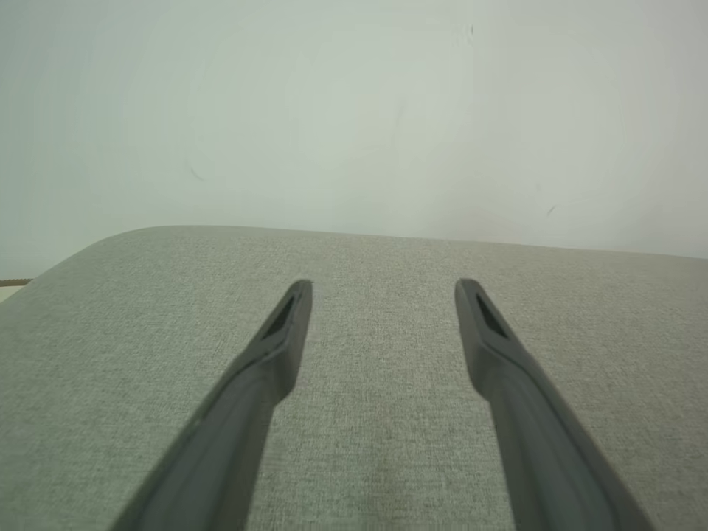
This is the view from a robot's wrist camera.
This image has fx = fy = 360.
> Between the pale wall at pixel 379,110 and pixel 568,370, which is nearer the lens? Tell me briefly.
Pixel 568,370, by the look of it.
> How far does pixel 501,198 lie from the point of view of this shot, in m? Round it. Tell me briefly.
0.54 m.
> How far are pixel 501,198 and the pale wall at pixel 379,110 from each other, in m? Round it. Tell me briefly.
I get 0.23 m.
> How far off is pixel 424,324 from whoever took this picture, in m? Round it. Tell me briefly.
Estimated at 0.25 m.
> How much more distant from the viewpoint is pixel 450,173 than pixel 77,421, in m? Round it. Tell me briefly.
Looks like 0.33 m.
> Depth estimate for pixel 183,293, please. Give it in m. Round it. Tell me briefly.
About 0.29 m.
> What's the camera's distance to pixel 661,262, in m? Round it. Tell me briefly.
Depth: 0.38 m.
